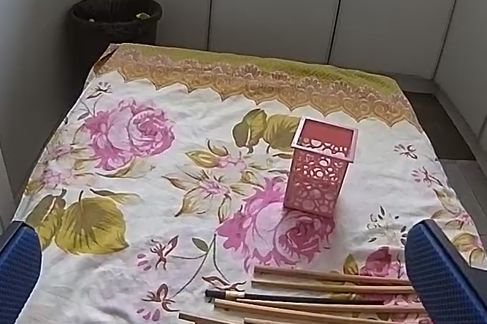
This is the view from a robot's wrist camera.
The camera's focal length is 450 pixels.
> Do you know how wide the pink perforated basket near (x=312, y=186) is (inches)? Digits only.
2.6
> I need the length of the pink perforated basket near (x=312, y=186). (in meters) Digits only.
0.119
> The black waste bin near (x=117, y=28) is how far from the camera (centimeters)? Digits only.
109.5
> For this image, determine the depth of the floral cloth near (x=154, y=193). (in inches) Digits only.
22.7
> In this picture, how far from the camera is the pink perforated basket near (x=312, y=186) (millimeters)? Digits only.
544
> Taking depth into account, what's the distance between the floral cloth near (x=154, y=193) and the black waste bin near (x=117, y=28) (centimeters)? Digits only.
62.7
